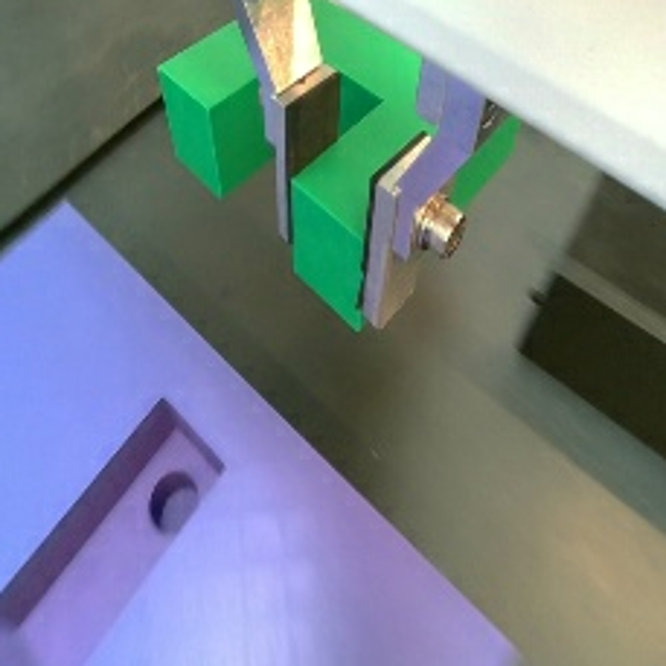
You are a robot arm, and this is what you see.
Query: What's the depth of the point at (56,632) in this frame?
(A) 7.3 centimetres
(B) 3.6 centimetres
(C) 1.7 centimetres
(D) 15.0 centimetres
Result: D
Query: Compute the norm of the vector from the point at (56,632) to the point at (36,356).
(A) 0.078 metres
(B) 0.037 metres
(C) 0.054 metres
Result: A
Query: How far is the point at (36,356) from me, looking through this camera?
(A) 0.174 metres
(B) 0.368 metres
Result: A
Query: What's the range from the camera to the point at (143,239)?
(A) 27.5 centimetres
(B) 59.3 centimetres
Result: A
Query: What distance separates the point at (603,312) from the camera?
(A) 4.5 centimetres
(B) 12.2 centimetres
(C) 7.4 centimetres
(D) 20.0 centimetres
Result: D
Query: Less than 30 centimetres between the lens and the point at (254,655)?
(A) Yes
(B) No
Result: A
